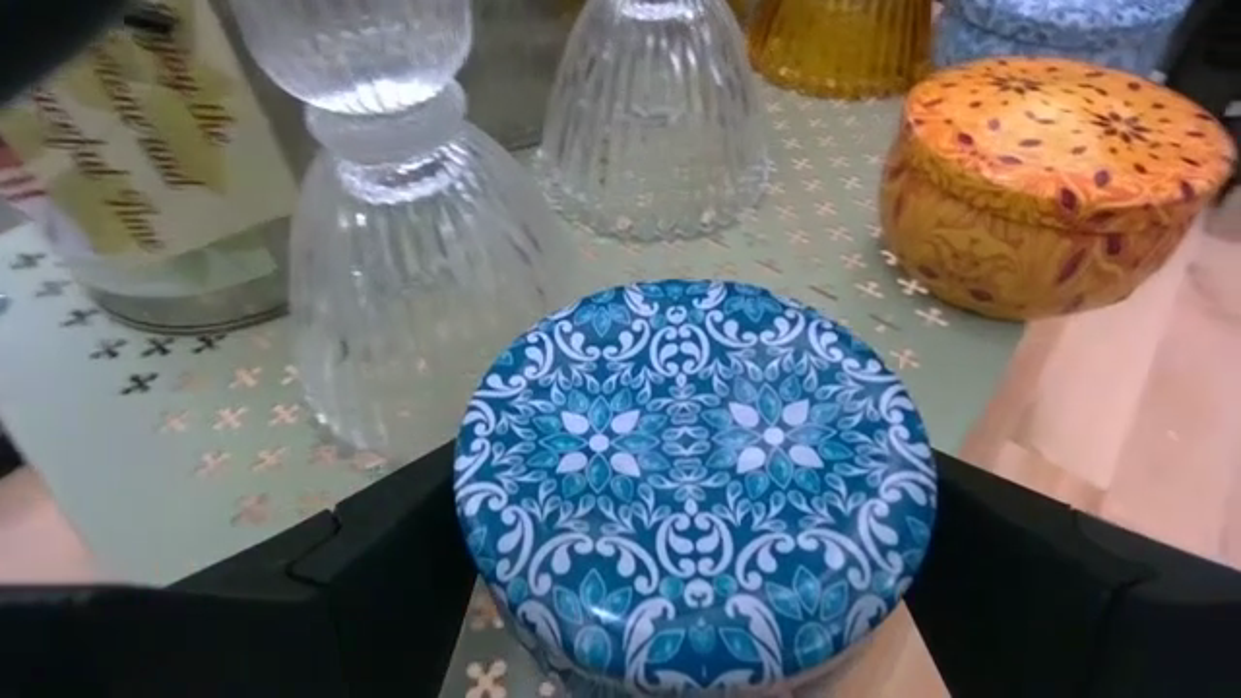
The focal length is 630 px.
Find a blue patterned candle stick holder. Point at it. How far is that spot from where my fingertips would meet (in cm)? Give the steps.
Where the fingertips would meet: pixel (682, 465), depth ≈ 11.0 cm
Blue patterned candle stick holder: pixel (693, 466), depth ≈ 7.7 cm
Ahead = object depth − fingertip depth = 7.7 − 11.0 = -3.3 cm
Right of the fingertips ≈ -0.2 cm
Down from the fingertips ≈ -0.6 cm
Straight-line distance = √(ahead² + right² + down²) = √((-3.3)² + (-0.2)² + (-0.6)²) = 3.4 cm
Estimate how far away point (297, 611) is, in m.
0.05
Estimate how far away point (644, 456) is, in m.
0.08
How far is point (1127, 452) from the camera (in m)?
0.31
